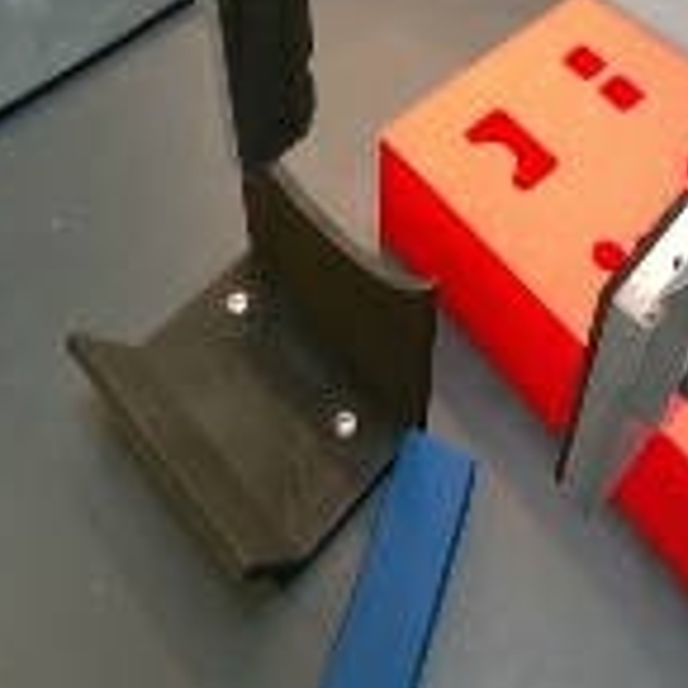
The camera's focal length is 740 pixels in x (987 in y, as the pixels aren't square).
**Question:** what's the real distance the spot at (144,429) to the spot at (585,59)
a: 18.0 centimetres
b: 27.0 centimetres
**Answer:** b

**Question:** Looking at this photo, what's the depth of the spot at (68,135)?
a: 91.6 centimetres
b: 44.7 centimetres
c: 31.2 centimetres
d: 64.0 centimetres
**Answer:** b

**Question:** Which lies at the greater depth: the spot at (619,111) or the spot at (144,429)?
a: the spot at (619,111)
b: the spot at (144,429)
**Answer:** a

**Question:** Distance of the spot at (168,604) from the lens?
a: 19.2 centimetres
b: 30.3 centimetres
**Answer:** b

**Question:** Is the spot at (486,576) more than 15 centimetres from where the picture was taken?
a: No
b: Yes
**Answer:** b

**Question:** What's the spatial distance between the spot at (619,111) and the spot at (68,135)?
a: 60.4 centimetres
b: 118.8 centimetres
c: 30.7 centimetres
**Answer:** c

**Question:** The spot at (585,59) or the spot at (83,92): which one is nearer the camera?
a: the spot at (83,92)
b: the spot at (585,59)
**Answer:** b

